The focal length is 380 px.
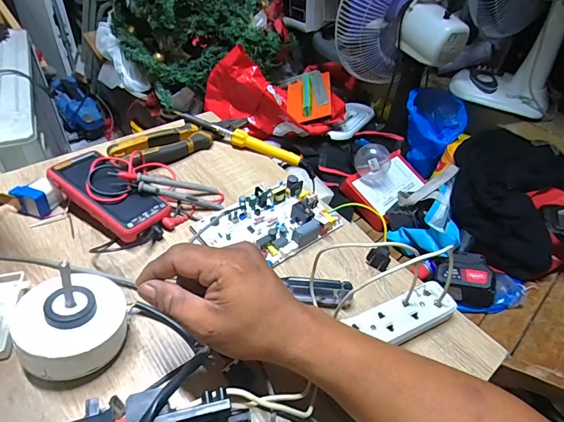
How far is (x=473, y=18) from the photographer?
0.863m

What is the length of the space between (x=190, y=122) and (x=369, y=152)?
517 millimetres

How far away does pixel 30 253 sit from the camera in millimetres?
447

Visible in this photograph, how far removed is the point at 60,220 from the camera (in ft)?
1.590

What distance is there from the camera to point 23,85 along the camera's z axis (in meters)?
1.057

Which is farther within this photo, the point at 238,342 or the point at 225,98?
the point at 225,98

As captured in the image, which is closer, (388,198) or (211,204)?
(211,204)

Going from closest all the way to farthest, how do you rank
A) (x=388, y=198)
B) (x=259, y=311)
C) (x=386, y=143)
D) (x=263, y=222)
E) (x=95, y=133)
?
(x=259, y=311) < (x=263, y=222) < (x=388, y=198) < (x=386, y=143) < (x=95, y=133)

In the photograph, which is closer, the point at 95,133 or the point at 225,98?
the point at 225,98

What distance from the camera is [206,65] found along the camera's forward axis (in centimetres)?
111.9

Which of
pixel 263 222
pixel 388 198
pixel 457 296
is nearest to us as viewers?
pixel 263 222

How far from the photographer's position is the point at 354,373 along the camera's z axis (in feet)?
0.965

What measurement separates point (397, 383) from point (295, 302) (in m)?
0.101

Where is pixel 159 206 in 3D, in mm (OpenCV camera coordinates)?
(-155, -5, 480)

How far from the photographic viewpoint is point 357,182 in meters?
0.991

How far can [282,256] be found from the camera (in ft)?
1.525

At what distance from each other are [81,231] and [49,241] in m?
0.036

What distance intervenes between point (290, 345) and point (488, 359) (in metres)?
0.243

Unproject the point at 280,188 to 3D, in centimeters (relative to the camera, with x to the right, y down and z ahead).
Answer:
(-0.2, -3.1, 52.7)

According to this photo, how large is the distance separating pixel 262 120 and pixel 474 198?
587 mm

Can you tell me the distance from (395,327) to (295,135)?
786 mm

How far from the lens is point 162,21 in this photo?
102.6 cm

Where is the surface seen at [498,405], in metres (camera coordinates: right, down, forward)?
(0.168, 0.151, 0.289)
